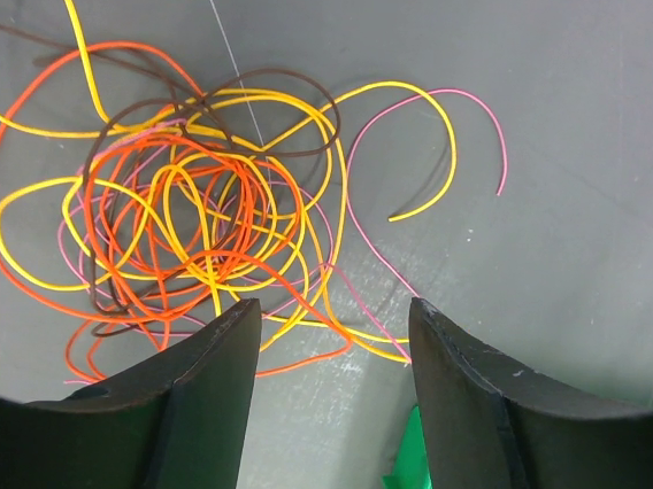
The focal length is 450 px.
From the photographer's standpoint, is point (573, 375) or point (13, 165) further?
point (573, 375)

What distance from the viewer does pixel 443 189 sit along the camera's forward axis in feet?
0.78

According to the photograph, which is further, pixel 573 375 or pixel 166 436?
pixel 573 375

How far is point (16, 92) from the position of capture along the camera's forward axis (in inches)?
7.87

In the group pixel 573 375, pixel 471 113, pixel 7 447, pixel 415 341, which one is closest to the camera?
pixel 7 447

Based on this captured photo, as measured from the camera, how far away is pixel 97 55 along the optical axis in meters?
0.20

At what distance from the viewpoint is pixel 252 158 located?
222mm

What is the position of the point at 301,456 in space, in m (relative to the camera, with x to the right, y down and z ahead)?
(-0.015, 0.131, 0.274)

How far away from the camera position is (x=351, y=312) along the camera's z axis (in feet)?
0.84

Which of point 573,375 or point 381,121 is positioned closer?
point 381,121

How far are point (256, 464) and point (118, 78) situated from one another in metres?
0.23

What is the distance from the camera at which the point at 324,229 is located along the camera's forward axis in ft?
0.79

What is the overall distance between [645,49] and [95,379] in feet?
1.15

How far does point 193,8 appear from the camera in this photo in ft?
0.67

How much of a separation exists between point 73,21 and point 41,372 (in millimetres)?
172

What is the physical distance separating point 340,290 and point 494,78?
14.0 centimetres

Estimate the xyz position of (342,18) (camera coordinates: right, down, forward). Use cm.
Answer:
(0.7, -10.8, 21.5)

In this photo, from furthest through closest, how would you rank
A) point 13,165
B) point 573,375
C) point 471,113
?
1. point 573,375
2. point 471,113
3. point 13,165

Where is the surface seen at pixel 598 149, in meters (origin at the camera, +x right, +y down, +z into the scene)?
(0.156, -0.054, 0.256)

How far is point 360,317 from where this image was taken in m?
0.26

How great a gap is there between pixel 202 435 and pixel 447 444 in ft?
0.17

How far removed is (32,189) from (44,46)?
64 millimetres

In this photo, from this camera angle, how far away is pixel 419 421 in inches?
10.76
